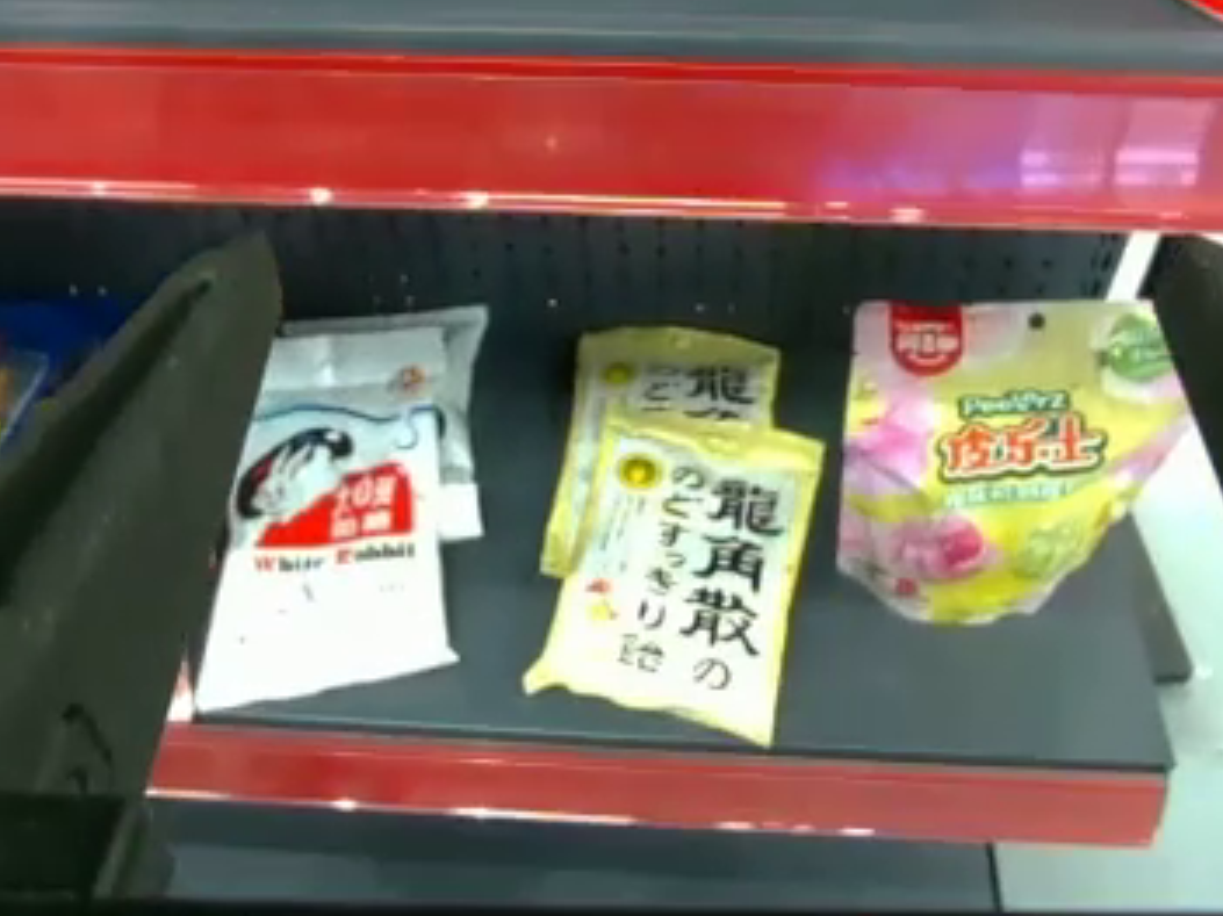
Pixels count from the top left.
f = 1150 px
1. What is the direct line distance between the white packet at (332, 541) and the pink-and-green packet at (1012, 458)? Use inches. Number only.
14.4
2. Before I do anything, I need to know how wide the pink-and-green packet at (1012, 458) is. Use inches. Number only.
6.4
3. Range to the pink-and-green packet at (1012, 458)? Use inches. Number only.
22.4
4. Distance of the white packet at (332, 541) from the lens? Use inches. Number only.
25.3
